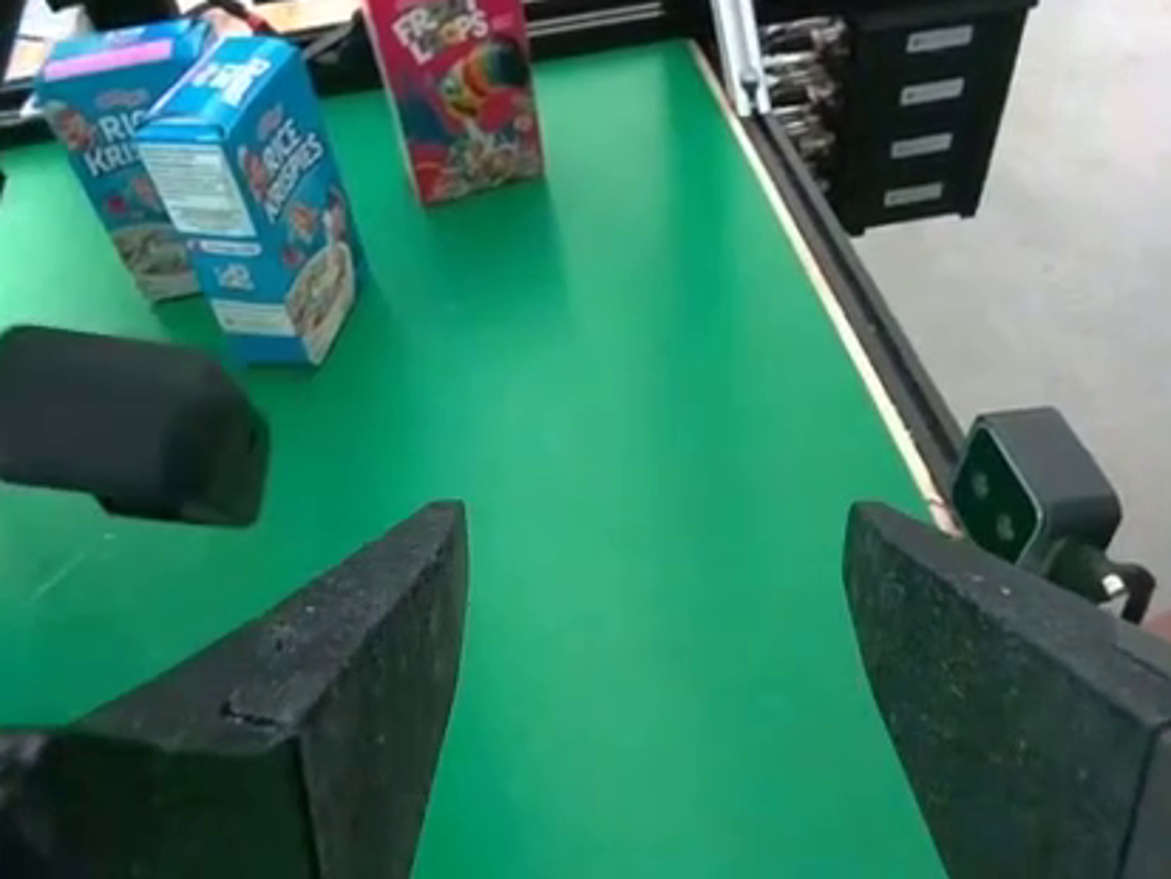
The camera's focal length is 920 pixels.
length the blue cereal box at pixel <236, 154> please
Around 12.9 cm.
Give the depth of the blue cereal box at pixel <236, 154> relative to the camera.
Around 34.4 cm.
